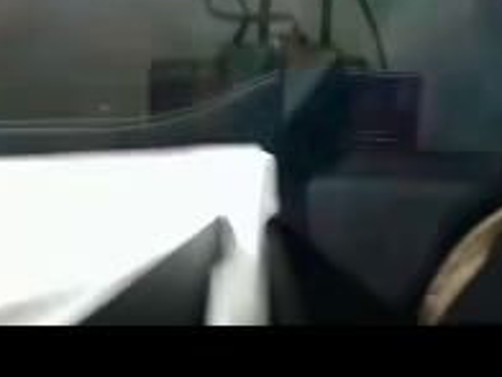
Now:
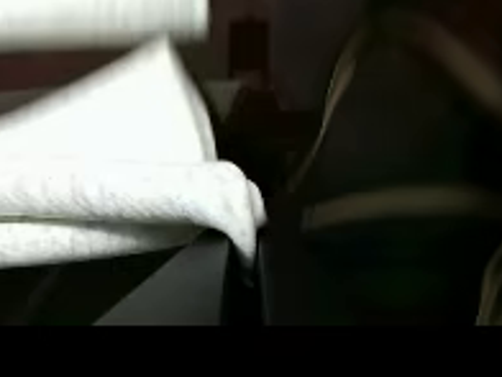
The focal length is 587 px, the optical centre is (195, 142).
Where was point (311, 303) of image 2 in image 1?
on the gripper
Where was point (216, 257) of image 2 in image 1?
on the gripper
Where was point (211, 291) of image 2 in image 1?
on the gripper
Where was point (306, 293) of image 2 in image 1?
on the gripper
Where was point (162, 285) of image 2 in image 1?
on the gripper
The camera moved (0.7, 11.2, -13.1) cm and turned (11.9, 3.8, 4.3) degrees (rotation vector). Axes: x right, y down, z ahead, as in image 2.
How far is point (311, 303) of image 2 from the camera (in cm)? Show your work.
In image 1: it moves with the camera, so can't triangulate
Depth by eye ≈ 11.1 cm
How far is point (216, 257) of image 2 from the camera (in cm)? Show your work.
In image 1: it moves with the camera, so can't triangulate
Depth by eye ≈ 13.4 cm
